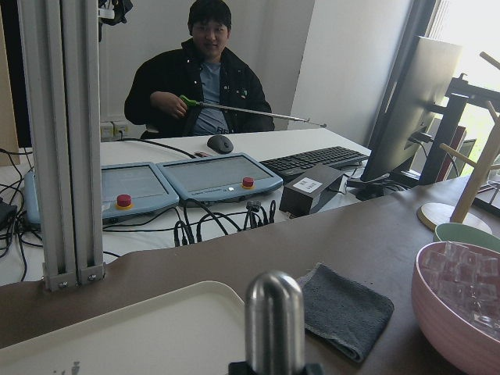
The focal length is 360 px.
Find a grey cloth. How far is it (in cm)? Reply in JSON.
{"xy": [344, 312], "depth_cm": 47.4}
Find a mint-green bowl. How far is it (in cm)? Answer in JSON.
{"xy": [454, 232], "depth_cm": 65.0}
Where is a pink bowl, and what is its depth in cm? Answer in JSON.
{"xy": [467, 348], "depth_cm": 36.2}
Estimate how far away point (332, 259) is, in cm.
59.1
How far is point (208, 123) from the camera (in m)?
1.678
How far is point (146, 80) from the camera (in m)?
1.648
